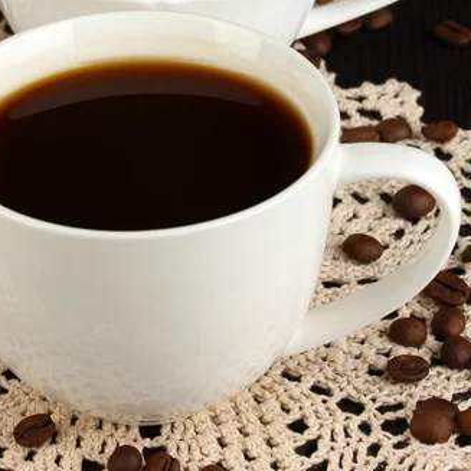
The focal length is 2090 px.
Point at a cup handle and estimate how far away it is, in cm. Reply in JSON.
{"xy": [405, 274], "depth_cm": 45.0}
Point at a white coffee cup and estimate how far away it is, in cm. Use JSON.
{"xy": [176, 275], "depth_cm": 40.6}
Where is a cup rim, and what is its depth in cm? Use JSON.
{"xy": [146, 234], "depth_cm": 39.9}
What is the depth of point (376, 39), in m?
0.606
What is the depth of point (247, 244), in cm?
40.8
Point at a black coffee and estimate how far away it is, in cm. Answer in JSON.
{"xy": [137, 147], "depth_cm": 43.9}
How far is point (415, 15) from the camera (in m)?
0.620
